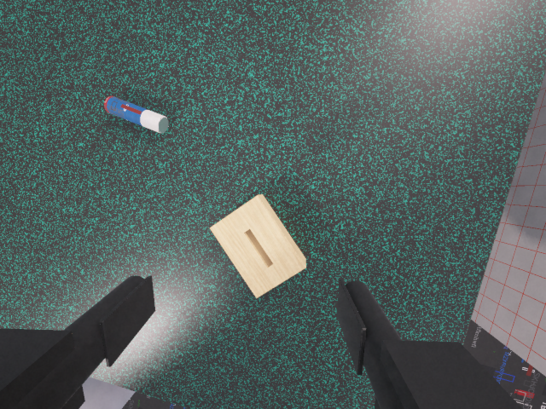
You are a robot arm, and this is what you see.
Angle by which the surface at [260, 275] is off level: 0°
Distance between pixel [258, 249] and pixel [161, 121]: 12.9 cm
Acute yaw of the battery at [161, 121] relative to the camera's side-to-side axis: 22°
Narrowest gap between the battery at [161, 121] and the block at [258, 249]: 8.9 cm
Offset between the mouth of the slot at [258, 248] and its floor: 0.4 cm
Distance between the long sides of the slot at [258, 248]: 0.6 cm
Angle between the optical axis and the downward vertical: 7°
